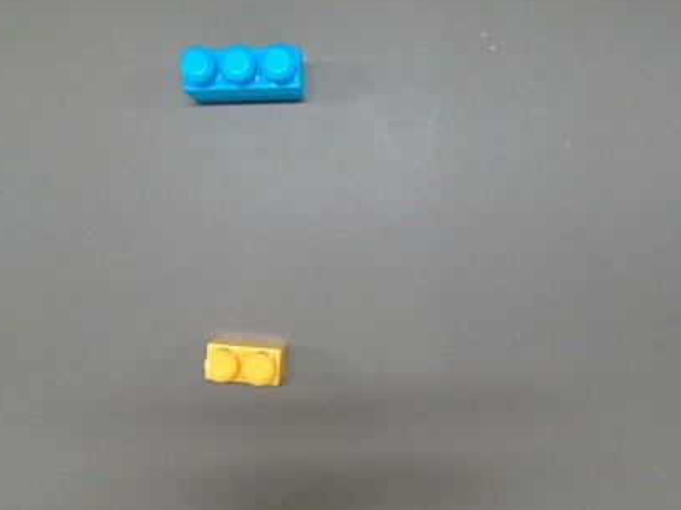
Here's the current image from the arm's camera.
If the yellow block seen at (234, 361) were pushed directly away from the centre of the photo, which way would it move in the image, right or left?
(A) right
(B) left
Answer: (B)
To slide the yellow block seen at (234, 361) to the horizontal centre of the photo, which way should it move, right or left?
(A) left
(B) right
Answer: (B)
